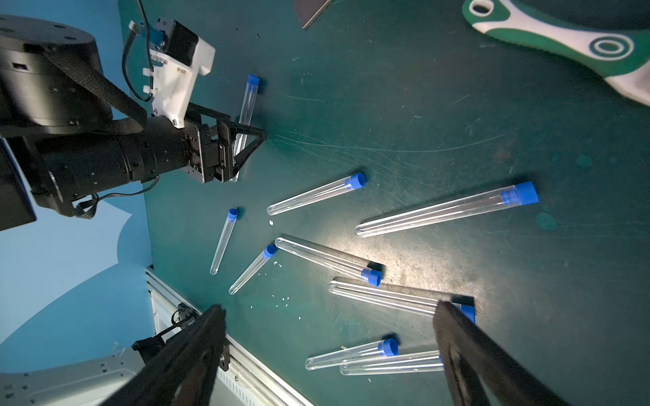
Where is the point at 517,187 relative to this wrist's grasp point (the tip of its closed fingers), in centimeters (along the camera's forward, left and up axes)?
(8.1, -14.3, 5.2)

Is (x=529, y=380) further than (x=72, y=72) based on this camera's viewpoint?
No

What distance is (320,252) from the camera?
0.995 ft

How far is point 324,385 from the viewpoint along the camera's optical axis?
1.106 ft

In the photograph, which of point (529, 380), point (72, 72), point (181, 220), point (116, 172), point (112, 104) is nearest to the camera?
point (529, 380)

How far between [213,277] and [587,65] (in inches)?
22.72

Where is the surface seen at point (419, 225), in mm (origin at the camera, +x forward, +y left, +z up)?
(227, -94, -33)

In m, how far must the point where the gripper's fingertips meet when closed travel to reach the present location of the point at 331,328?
0.254

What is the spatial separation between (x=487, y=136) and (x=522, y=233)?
7.8cm

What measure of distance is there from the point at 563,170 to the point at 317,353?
348 millimetres

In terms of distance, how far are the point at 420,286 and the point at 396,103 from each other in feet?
0.575

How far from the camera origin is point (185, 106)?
0.232 metres

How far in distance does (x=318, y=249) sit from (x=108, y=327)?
75.1 centimetres

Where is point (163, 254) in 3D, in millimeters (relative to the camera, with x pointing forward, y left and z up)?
(608, 436, -163)

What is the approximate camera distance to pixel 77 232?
1.824 feet

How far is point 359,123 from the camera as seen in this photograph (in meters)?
0.247

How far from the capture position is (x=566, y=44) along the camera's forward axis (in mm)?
148

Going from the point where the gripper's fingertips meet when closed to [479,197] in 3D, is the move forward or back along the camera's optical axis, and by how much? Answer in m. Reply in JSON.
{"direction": "forward", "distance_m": 0.101}

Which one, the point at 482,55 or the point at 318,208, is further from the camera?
the point at 318,208

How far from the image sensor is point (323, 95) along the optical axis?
0.267 m

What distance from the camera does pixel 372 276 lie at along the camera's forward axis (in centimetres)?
25.4

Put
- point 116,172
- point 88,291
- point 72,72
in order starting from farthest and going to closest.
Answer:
point 88,291 > point 116,172 > point 72,72

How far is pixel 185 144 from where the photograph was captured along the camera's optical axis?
0.246 m

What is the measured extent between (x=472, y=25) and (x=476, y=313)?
0.233 m

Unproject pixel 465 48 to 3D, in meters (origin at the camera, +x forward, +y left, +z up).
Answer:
(0.187, -0.115, 0.108)

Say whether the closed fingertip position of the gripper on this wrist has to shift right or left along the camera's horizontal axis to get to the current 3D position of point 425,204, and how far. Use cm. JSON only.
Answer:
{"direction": "right", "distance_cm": 9.2}

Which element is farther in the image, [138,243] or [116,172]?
[138,243]
